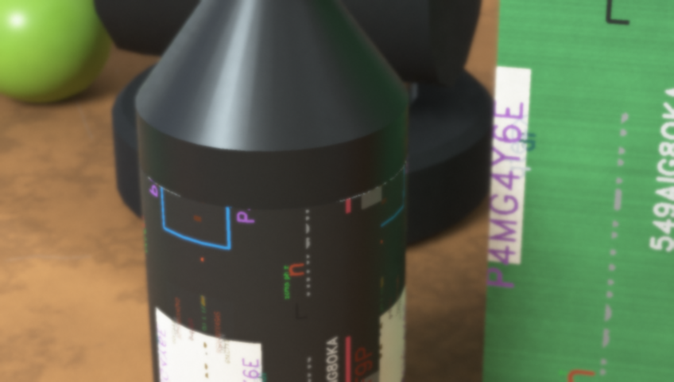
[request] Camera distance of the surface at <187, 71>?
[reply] ~14.3 inches
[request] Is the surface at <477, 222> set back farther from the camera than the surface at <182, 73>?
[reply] Yes
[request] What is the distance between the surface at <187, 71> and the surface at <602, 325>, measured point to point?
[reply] ~5.4 inches
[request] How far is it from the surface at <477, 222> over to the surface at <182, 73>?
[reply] ~8.3 inches
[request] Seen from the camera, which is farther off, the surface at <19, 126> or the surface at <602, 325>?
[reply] The surface at <19, 126>
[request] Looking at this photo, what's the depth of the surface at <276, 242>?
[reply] ~14.3 inches
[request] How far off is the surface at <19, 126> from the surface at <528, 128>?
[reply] ~11.8 inches
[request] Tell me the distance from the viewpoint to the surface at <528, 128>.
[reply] ~15.7 inches
